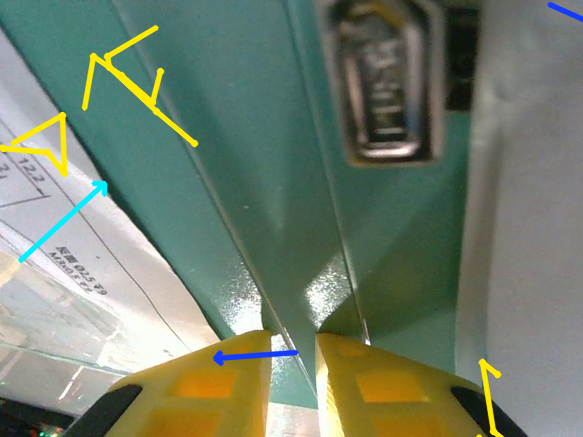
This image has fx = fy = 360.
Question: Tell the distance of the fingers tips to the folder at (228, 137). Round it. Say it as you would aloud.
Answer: Six centimetres

